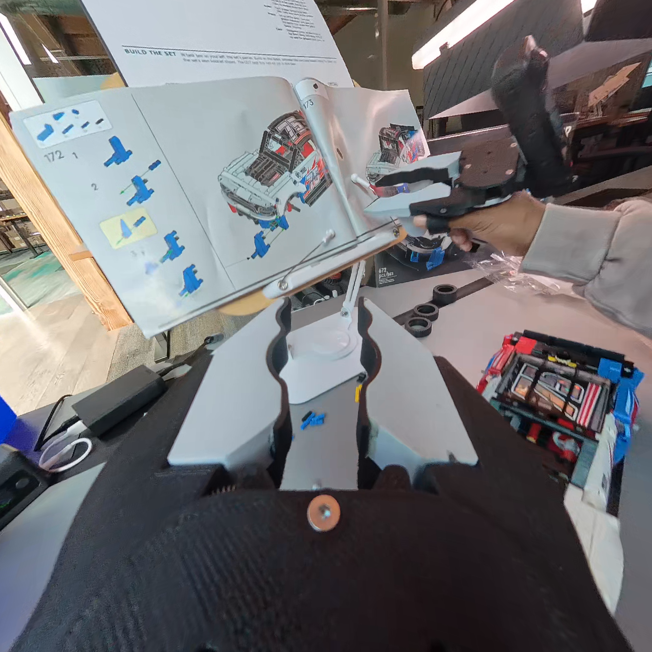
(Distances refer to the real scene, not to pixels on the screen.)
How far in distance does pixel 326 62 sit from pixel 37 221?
230.5 centimetres

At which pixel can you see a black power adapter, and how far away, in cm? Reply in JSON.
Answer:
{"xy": [116, 398], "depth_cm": 38.2}

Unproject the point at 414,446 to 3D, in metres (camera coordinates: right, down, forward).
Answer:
(0.021, 0.029, 0.066)

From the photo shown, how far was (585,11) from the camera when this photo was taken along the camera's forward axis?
27.6 centimetres

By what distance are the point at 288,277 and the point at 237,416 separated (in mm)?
225

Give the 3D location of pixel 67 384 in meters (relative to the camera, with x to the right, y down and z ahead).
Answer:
(-1.549, 0.351, 1.641)

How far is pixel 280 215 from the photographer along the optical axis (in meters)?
0.293

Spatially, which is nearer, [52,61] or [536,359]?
[536,359]

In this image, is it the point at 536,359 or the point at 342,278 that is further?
the point at 342,278

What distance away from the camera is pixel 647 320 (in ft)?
0.818

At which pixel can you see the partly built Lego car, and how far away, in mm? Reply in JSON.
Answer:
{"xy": [550, 391], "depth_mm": 238}

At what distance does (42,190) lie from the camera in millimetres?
1682

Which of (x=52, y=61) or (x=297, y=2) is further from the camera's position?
(x=52, y=61)

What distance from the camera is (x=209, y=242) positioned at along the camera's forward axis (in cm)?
25.3

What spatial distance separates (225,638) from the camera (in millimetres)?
37

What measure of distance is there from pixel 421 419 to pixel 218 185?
0.275 meters

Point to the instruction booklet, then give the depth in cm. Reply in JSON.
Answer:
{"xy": [211, 183], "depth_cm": 25.5}

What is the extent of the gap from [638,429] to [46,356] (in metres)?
2.881

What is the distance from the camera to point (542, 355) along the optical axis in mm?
300

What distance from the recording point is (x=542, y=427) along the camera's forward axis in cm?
24.0
